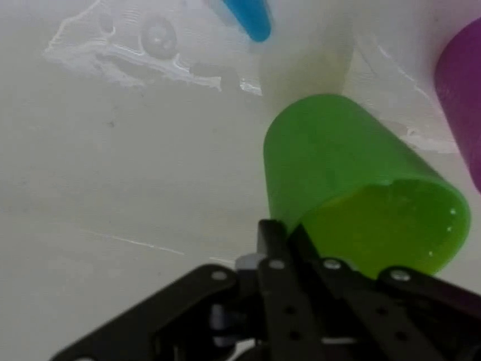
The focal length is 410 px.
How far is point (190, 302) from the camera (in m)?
0.106
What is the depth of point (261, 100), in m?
0.250
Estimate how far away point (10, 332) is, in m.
0.287
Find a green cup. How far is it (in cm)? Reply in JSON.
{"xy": [346, 154], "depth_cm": 16.1}
